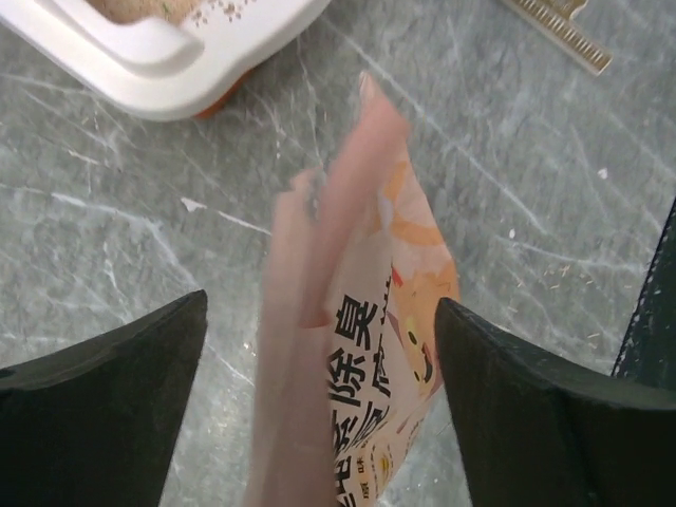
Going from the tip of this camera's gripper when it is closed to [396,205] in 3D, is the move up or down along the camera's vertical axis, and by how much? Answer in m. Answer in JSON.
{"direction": "up", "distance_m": 0.050}

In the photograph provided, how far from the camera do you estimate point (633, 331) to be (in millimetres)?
380

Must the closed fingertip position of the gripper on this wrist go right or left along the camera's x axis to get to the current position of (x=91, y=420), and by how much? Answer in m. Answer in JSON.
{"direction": "left", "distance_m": 0.042}

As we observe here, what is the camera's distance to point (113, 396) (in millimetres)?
88

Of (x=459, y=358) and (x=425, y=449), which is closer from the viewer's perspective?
(x=459, y=358)

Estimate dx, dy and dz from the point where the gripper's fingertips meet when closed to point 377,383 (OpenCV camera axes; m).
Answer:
(0.027, 0.047, 0.059)

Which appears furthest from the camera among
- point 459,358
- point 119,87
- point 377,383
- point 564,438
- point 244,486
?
point 244,486

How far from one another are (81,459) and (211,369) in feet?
0.991

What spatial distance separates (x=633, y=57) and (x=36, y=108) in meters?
0.563

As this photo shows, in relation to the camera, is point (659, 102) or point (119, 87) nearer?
point (119, 87)

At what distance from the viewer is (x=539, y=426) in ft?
0.240

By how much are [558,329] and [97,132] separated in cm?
45.9

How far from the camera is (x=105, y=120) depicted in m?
0.375

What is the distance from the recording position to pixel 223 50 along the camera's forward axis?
26.9 centimetres

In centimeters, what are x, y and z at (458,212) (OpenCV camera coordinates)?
(11.3, -4.0, 38.1)

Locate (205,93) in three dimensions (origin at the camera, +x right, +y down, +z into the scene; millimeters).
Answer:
(-86, -107, 270)

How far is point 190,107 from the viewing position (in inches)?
10.70

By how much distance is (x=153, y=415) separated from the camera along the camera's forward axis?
107 mm

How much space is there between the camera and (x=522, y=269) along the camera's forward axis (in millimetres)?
380

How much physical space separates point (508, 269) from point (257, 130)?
26.4cm

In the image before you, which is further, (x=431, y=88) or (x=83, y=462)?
(x=431, y=88)

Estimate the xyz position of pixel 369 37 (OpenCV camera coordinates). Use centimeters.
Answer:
(3.1, -20.6, 38.7)

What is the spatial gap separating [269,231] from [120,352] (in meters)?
0.287

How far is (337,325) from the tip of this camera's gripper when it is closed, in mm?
40

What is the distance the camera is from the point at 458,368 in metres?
0.119

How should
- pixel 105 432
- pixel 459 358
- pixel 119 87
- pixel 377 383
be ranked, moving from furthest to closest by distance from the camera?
pixel 119 87 → pixel 377 383 → pixel 459 358 → pixel 105 432

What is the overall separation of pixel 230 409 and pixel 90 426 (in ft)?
1.005
